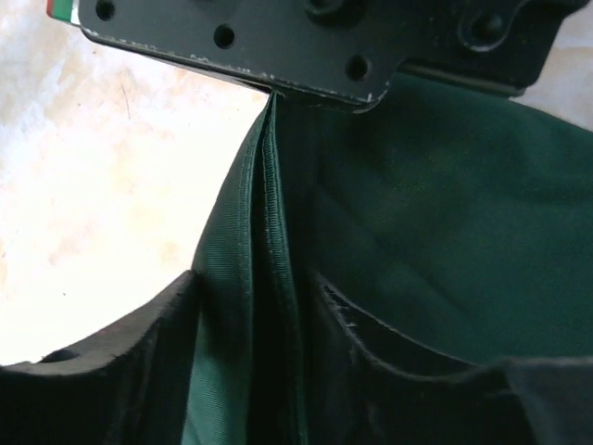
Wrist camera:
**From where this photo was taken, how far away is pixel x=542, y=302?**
Maybe 137 millimetres.

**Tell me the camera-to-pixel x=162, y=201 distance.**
I'd say 183 millimetres.

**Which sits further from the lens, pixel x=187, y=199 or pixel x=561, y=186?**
Probably pixel x=187, y=199.

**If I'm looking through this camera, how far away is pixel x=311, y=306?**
About 133 millimetres.

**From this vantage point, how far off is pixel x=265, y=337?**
About 142 millimetres.

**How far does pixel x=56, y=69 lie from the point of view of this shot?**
Roughly 211 millimetres from the viewpoint.

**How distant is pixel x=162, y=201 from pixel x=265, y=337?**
Close to 83 millimetres.

